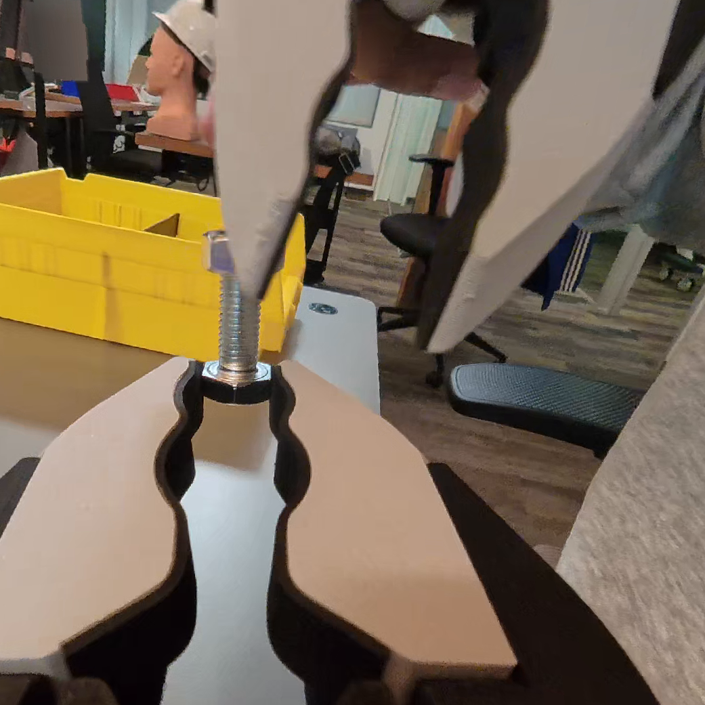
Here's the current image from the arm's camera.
<question>Find the depth of the spot at pixel [567, 496]. Answer in metres. Round it.</question>
<answer>approx. 1.84 meters</answer>
<question>What's the range from the camera to the spot at pixel [379, 655] in metres? Round it.</question>
<answer>approx. 0.06 meters</answer>
<question>The spot at pixel [89, 537]: less than 0.03 meters from camera?</question>
<answer>no</answer>
